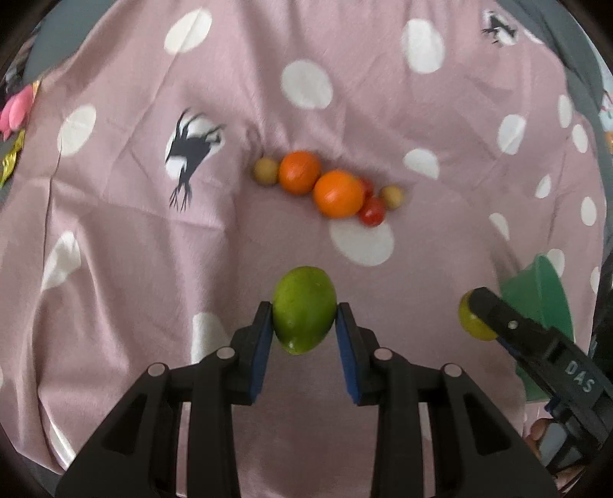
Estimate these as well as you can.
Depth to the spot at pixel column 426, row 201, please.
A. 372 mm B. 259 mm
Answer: B.
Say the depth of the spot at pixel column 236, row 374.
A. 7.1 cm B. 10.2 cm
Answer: A.
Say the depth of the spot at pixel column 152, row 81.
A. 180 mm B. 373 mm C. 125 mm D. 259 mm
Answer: A.
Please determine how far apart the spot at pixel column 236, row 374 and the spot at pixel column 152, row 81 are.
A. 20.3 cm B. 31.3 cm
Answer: B.
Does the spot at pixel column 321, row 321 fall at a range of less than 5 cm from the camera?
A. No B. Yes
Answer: A.
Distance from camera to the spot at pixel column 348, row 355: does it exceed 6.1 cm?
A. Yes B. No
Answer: A.
